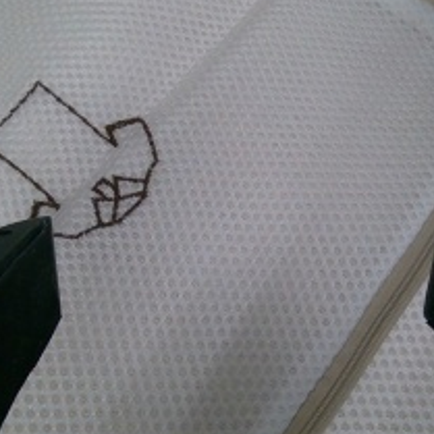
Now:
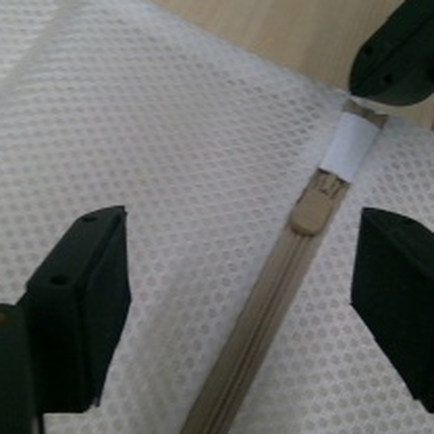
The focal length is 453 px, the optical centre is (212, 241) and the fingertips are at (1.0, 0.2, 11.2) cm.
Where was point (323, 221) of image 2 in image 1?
out of view
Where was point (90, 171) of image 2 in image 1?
[302, 96]
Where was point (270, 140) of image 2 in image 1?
out of view
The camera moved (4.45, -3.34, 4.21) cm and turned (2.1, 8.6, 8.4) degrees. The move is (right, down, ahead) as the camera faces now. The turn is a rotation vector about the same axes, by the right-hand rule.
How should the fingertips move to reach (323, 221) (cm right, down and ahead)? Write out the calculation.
Match in image 1: out of view, so can't triangulate
Depth by eye: about 15.5 cm
Right of the camera = (x - centre x) * depth / focal length = (323 - 212) * 15.5 / 453 = 3.8 cm
Down from the camera = (y - centre y) * depth / focal length = (221 - 241) * 15.5 / 453 = -0.7 cm
From the fingertips = (right, down, depth) - fingertips = (3.8, -0.7, 15.5) - (1.0, 0.2, 11.2) = (2.8, -0.9, 4.3) cm
Between the fingers? no
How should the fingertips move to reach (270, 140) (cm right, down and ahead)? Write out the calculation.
Match in image 1: out of view, so can't triangulate
Depth by eye: about 16.6 cm
Right of the camera = (x - centre x) * depth / focal length = (270 - 212) * 16.6 / 453 = 2.1 cm
Down from the camera = (y - centre y) * depth / focal length = (140 - 241) * 16.6 / 453 = -3.7 cm
From the fingertips = (right, down, depth) - fingertips = (2.1, -3.7, 16.6) - (1.0, 0.2, 11.2) = (1.1, -3.9, 5.4) cm
Between the fingers? no
